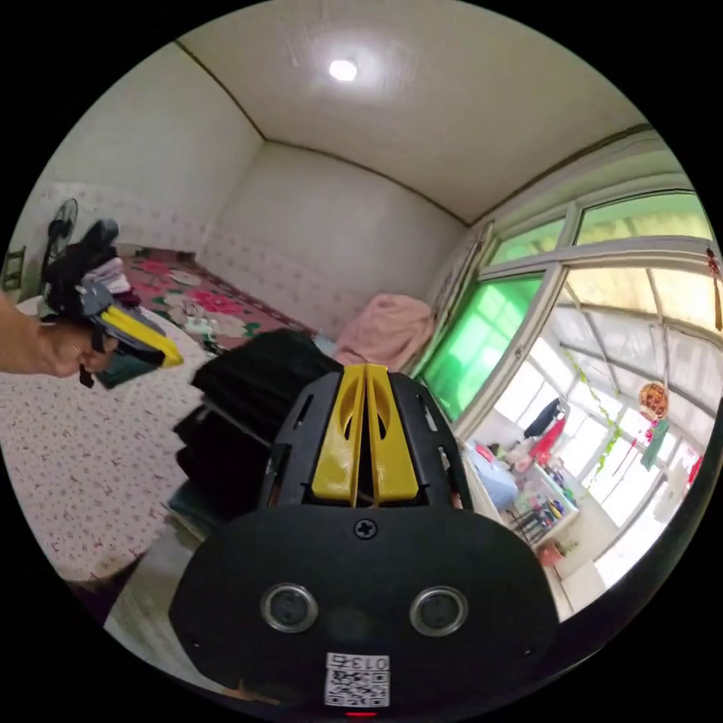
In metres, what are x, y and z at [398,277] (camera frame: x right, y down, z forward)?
(0.389, -0.990, 2.239)

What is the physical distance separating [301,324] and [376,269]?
1.050 metres

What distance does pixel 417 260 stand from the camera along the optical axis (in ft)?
7.153

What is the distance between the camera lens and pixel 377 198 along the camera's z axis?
1.977 metres

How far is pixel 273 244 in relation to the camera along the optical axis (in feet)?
6.914

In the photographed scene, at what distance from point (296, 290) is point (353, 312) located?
710mm

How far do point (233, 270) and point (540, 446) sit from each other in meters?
4.655

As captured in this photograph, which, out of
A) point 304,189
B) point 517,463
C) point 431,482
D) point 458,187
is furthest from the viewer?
point 517,463

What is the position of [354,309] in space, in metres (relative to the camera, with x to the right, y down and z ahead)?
(-0.105, -0.634, 2.324)

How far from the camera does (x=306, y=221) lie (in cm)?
204.6

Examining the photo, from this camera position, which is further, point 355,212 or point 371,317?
point 355,212

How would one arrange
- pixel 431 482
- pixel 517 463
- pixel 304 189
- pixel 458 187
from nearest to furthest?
pixel 431 482 → pixel 458 187 → pixel 304 189 → pixel 517 463

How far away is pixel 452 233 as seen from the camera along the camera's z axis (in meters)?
2.070

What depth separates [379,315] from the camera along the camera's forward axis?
150.1 centimetres

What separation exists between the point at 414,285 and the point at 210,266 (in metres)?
2.613

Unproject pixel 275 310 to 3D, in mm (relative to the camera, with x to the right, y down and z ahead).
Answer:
(-1034, -639, 2291)

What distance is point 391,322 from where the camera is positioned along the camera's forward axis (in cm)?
150.6

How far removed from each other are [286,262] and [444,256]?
183.6 cm

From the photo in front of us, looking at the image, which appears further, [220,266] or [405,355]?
[220,266]

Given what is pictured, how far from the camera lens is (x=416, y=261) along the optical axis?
2.185 m

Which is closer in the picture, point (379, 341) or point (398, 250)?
point (379, 341)

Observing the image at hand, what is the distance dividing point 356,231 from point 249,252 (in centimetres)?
131.1

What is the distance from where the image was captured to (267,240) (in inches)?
82.40
